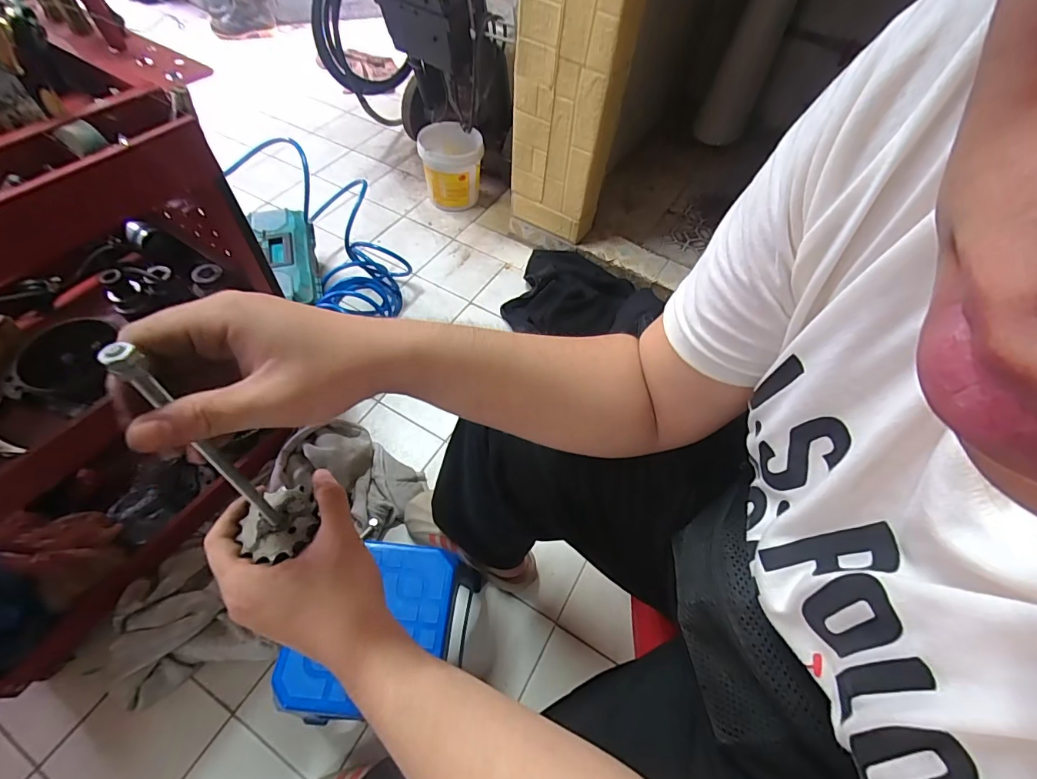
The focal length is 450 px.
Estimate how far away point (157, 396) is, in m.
0.25
